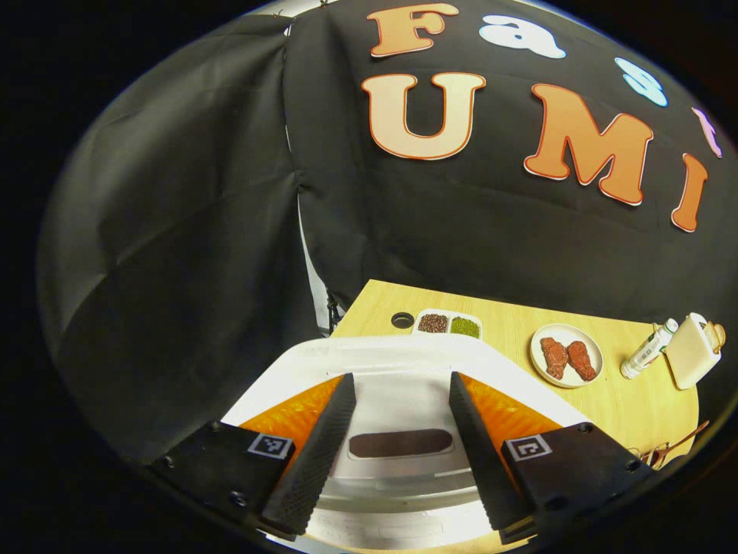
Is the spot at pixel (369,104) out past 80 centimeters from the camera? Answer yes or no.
no
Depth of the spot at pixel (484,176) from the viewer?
52.4 centimeters
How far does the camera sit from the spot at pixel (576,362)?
36.6 centimeters
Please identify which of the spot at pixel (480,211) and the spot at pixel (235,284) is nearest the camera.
the spot at pixel (480,211)
